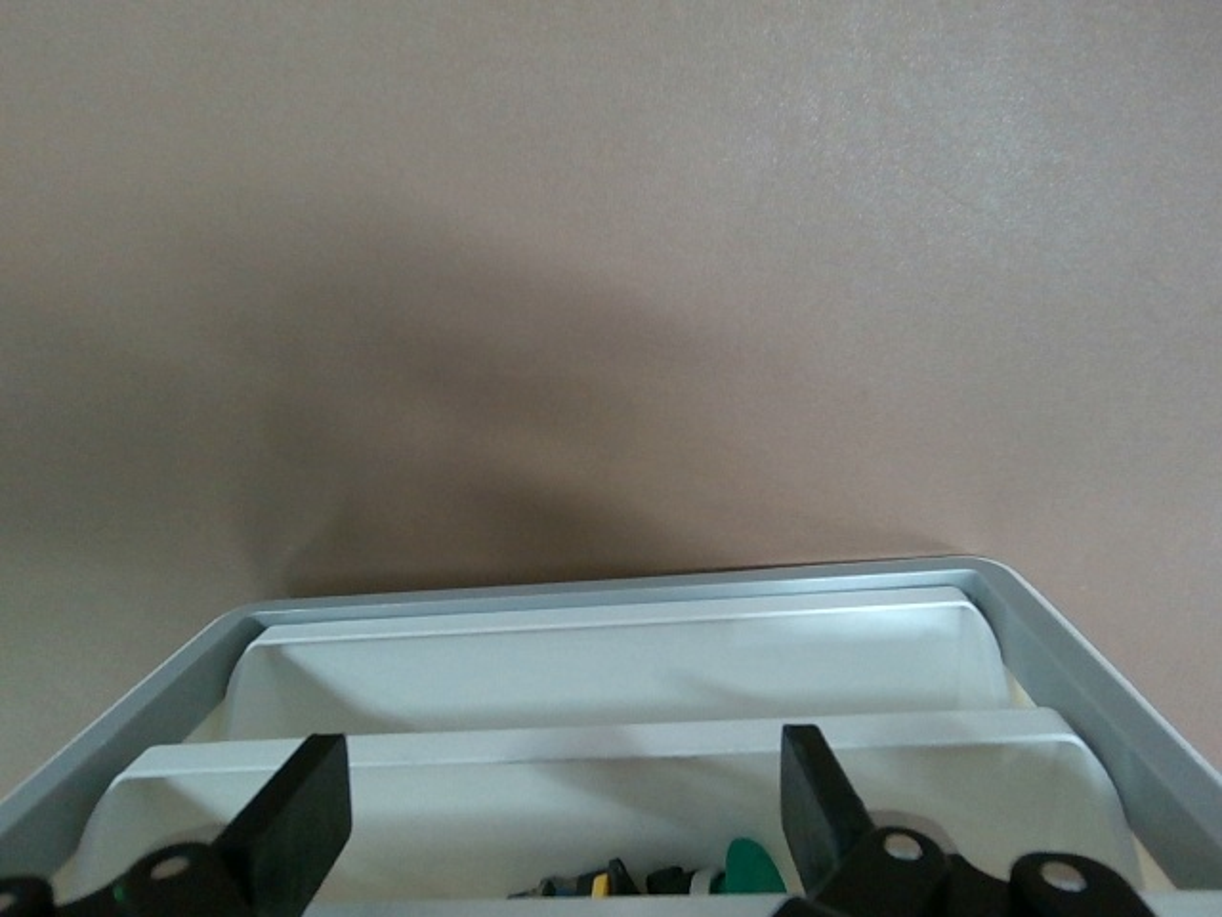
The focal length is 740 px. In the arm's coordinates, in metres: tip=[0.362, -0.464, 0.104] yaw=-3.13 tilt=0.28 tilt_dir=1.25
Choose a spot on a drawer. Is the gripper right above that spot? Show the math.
Drawer: pixel (613, 767)
Going straight down, the gripper lands at: (615, 535)
Error right in the picture ≈ 0.008 m
Error up in the picture ≈ -0.021 m
Picture right, in the arm's axes = (cos(yaw), sin(yaw)) = (cos(-3.13), sin(-3.13)) = (-1.000, -0.012)
Picture up, in the arm's axes = (-sin(yaw), cos(yaw)) = (0.012, -1.000)
Move = error right · picture right + error up · picture up = 0.008 · (-1.000, -0.012) + (-0.021) · (0.012, -1.000) = (-0.008, 0.021) m
Goal = tip + move = (0.362, -0.464) + (-0.008, 0.021) = (0.354, -0.443) m
Length of the move = √((-0.008)² + 0.021²) = 0.022 m
Lined up (within 0.02 m)? 0.022 ≥ 0.02, so no
